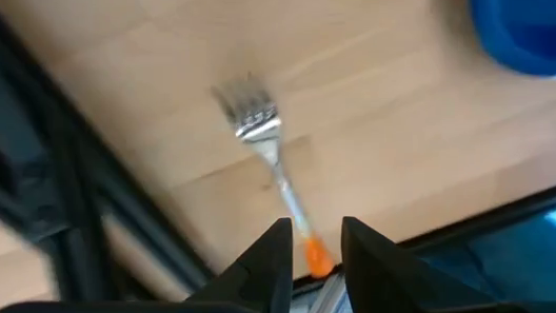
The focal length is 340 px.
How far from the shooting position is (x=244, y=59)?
0.592 ft

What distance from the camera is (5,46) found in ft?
0.507

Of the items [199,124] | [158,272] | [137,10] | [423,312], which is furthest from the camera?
[158,272]

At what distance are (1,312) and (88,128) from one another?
0.174 metres

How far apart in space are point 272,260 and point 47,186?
135 mm

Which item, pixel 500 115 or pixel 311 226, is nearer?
pixel 500 115

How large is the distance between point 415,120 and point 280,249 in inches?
6.70

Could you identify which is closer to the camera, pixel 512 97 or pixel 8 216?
pixel 8 216

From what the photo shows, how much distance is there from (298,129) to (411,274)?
0.497 ft

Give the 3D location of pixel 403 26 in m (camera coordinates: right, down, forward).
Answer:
(0.066, -0.068, 0.180)

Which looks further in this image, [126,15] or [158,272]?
[158,272]

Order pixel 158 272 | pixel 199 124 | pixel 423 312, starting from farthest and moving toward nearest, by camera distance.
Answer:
pixel 158 272
pixel 199 124
pixel 423 312

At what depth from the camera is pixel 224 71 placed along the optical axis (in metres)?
0.182

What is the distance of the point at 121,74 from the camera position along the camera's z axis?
176mm

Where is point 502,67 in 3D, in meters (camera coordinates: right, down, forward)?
(0.134, -0.053, 0.203)

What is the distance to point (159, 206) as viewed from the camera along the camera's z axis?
0.764 feet

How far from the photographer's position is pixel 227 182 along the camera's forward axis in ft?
0.750

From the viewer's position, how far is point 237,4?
0.538ft

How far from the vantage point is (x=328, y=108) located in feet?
0.671

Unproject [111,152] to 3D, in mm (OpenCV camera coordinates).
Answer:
(-98, -2, 200)

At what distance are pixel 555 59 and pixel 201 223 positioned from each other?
0.238 meters

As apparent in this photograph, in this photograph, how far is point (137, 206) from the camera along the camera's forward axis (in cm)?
21.2

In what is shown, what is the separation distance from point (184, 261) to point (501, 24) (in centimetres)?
24.2
